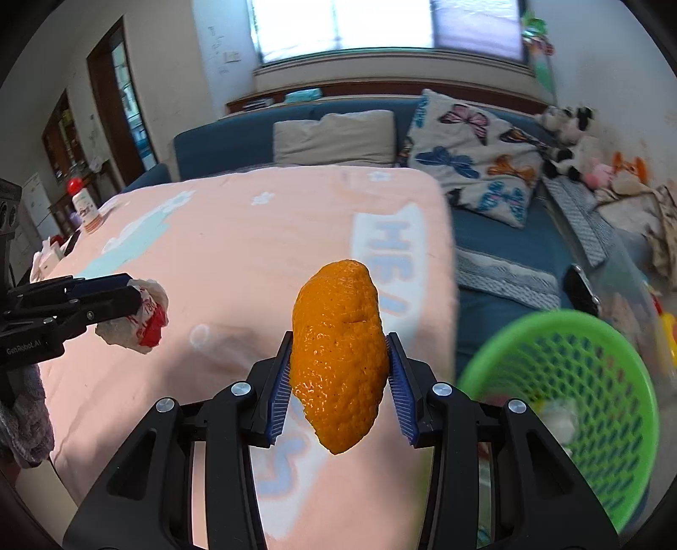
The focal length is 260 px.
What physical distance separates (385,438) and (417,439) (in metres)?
0.121

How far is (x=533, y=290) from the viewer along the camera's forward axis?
571 millimetres

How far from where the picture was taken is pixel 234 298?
0.904 ft

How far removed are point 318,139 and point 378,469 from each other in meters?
1.165

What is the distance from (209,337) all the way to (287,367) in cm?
18.8

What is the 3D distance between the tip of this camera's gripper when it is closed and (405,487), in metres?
0.120

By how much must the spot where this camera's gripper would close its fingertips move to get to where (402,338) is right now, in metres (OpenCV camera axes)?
(0.053, 0.021, 0.091)

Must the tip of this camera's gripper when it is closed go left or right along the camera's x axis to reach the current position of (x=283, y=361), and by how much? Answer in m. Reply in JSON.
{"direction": "left", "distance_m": 0.023}

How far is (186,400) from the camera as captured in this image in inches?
7.47

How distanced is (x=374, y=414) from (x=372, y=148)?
3.632ft

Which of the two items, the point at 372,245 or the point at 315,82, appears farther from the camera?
the point at 315,82

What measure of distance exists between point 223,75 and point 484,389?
6.619 ft

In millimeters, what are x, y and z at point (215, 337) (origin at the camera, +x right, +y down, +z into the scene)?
(-127, 66, 239)

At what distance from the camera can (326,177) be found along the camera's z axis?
0.464 metres

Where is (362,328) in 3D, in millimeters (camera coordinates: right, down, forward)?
(8, 22, 99)

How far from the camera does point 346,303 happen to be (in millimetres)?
105

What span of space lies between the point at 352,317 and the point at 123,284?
0.175 m

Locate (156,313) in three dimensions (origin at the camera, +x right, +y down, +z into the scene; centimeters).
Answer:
(-12.9, 2.9, 14.9)

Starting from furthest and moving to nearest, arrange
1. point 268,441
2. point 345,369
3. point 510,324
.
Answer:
1. point 510,324
2. point 345,369
3. point 268,441

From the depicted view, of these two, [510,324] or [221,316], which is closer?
[221,316]

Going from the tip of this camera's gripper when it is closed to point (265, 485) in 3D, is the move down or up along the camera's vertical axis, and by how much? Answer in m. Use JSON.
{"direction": "down", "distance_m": 0.120}

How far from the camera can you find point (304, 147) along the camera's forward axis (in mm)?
1081

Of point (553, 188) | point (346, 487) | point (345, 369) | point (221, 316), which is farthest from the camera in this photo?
point (553, 188)

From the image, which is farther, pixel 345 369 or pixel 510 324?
pixel 510 324

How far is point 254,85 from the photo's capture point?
5.242 ft

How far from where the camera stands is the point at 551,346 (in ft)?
0.658

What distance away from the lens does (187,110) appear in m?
1.311
